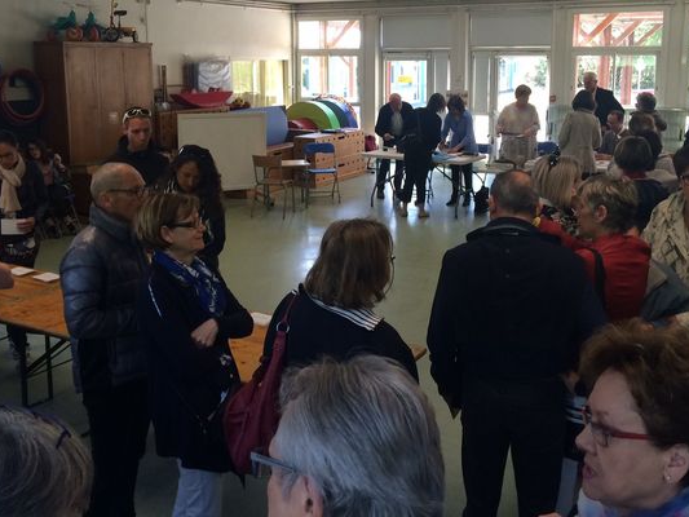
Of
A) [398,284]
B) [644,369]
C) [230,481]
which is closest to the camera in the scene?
[644,369]

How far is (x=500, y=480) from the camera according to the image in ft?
9.41

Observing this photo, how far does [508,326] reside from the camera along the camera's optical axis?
262 centimetres

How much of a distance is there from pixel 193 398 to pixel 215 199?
1.58 meters

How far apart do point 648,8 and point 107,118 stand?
359 inches

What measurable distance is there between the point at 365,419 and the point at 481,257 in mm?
1484

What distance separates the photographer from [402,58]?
1590 cm

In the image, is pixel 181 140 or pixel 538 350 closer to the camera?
pixel 538 350

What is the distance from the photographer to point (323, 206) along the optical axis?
37.0 ft

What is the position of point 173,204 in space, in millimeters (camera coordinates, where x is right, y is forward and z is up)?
(-581, 2736, 183)

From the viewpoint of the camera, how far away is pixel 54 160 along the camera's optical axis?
9.33m

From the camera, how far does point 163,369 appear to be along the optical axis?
2.64 meters

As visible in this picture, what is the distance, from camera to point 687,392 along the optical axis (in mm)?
1486

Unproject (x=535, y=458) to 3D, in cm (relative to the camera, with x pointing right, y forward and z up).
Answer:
(65, 270, -68)

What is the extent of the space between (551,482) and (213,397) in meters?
1.20

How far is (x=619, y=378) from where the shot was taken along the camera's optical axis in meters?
1.58

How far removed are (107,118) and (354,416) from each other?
9.96 meters

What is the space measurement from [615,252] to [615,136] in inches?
288

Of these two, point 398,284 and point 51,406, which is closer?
point 51,406

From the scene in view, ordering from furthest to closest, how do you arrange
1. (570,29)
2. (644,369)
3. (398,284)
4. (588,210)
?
(570,29) → (398,284) → (588,210) → (644,369)

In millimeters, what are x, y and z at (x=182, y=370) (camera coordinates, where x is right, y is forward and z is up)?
(-522, 2592, -361)

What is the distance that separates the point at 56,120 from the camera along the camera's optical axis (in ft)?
33.2

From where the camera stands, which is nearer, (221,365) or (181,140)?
(221,365)
